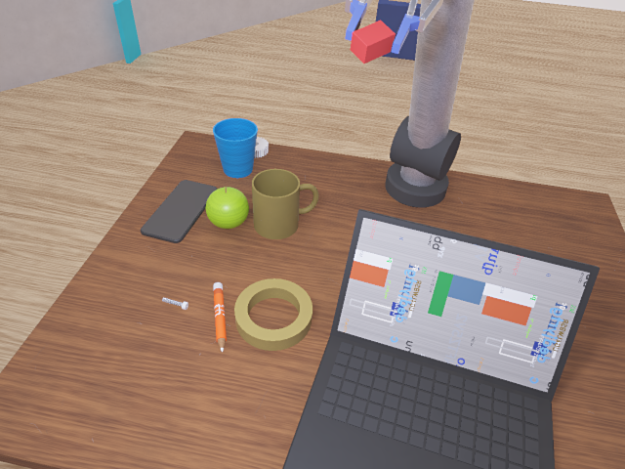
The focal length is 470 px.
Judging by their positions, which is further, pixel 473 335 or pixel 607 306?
pixel 607 306

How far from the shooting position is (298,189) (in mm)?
785

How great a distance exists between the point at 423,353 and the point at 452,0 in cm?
46.9

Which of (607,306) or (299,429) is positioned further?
(607,306)

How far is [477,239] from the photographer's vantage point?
0.601m

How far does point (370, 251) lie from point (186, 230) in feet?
1.151

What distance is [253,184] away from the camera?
0.787m

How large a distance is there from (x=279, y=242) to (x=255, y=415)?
31.2 cm

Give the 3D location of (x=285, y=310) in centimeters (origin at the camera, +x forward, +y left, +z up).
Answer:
(71.6, 4.1, -11.4)

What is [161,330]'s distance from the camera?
679 millimetres

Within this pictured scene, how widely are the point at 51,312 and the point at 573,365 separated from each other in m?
0.754

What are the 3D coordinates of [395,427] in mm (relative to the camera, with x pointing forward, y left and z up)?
(579, -102, -235)

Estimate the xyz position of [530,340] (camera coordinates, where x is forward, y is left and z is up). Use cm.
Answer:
(60.8, -27.9, -13.6)

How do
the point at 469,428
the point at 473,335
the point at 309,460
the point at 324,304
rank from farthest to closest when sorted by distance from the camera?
1. the point at 324,304
2. the point at 473,335
3. the point at 469,428
4. the point at 309,460

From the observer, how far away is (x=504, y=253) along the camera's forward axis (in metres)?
0.596

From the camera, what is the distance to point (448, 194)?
0.944 meters

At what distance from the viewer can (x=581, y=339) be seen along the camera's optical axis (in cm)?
70.4

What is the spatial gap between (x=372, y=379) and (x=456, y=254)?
197 mm

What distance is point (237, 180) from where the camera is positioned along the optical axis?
94.6cm

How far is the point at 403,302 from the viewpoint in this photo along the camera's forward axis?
63.9 centimetres

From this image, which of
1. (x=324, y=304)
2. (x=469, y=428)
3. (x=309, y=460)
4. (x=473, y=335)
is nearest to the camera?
(x=309, y=460)

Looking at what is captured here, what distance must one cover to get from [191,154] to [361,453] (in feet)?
2.268
